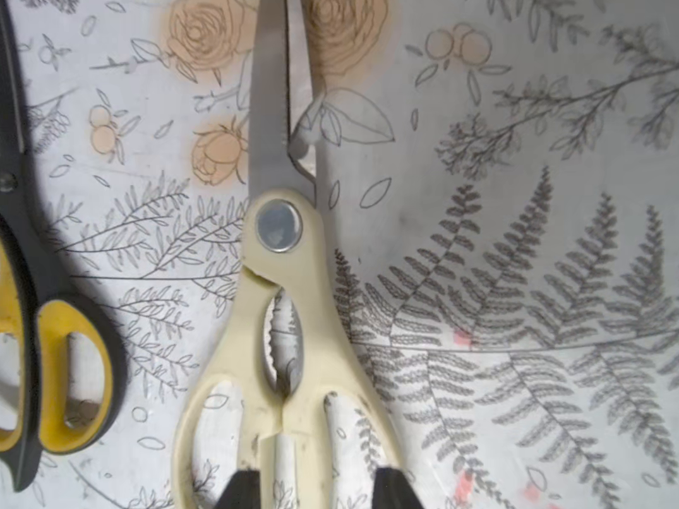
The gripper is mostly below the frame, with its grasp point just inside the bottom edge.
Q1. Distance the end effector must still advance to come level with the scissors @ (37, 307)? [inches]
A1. 2.7 inches.

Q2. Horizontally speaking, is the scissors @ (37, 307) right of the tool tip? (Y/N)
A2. N.

